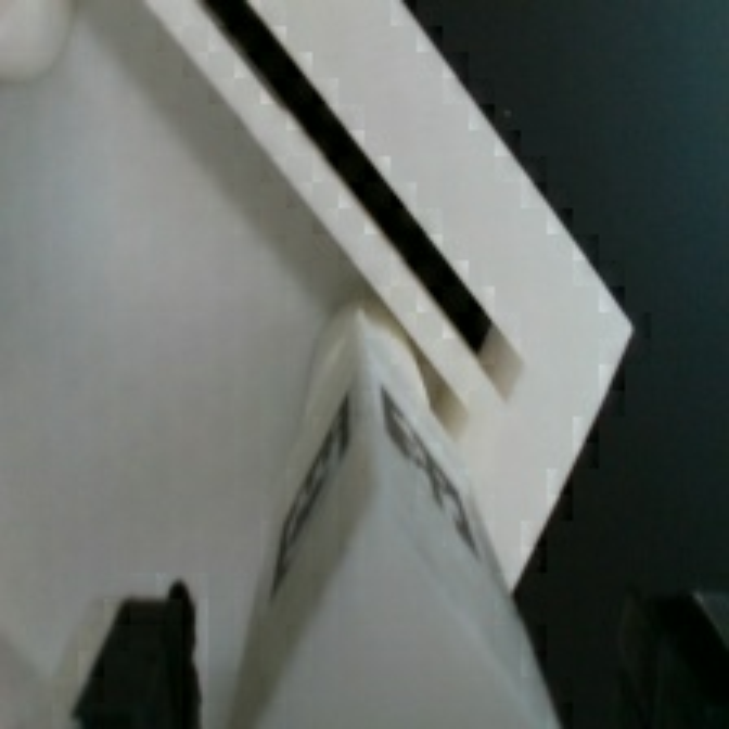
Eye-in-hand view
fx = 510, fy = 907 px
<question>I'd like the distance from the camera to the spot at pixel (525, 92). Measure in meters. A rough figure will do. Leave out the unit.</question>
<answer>0.15</answer>
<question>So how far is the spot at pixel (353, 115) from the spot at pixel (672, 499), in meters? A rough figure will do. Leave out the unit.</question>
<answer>0.13</answer>
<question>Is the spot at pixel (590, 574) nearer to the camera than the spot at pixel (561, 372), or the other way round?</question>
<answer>spot at pixel (561, 372)</answer>
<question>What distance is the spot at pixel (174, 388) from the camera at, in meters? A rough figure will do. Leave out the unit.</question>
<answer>0.15</answer>
